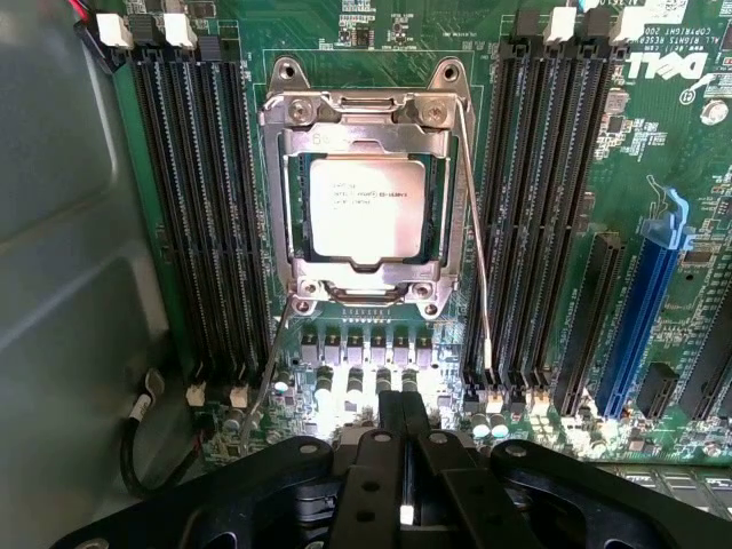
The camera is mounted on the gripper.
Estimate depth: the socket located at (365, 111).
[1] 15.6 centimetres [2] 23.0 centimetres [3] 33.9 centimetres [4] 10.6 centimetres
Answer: 1
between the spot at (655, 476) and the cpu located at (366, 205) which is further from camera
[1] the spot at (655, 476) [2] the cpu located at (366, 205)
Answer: 1
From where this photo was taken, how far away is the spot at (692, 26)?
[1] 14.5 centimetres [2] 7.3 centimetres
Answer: 1
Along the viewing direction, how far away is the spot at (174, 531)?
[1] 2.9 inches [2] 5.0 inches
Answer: 1
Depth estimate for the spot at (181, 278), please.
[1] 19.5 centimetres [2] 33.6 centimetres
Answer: 1
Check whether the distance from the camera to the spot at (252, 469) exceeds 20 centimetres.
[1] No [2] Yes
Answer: 1
